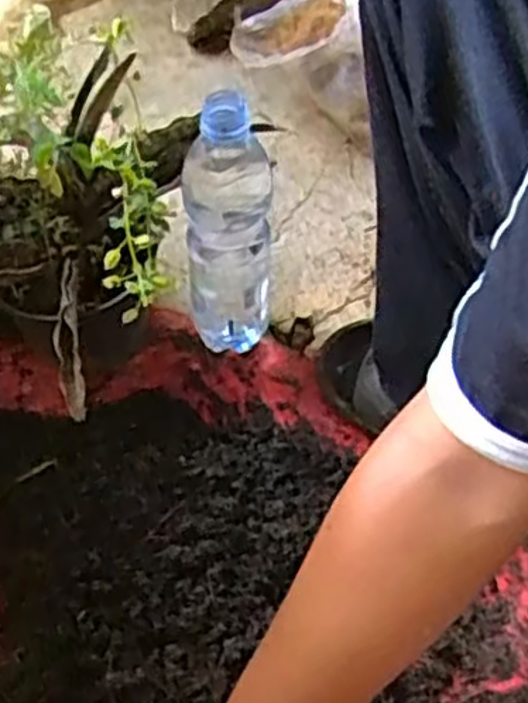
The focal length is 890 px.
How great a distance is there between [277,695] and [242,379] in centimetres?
37.5

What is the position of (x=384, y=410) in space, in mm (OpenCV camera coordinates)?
(92, 46, 687)

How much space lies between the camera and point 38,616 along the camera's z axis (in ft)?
2.03

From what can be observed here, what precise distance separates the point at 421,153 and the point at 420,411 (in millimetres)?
154

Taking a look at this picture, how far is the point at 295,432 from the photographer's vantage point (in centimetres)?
72.4

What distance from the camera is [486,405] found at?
35.0 cm

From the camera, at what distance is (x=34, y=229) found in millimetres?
666

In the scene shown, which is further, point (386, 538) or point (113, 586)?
point (113, 586)

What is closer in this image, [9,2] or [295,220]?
[295,220]

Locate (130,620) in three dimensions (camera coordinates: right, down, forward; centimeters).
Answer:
(-9.3, 18.9, 60.6)

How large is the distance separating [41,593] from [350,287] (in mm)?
382

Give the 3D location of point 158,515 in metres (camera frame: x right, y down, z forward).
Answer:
(-0.077, 0.121, 0.644)

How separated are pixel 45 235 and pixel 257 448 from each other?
23.2 cm

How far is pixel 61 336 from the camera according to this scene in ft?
2.06

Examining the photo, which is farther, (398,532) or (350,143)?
(350,143)

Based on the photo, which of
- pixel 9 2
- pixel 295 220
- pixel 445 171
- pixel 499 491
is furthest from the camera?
pixel 9 2

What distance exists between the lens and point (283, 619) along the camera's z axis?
1.377ft

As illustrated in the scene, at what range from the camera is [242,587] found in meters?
0.61

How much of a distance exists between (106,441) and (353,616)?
34.5cm

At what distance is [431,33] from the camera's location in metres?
0.44

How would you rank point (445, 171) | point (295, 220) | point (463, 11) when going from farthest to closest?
point (295, 220) → point (445, 171) → point (463, 11)

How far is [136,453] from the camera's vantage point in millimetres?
687

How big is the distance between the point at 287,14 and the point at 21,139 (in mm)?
320
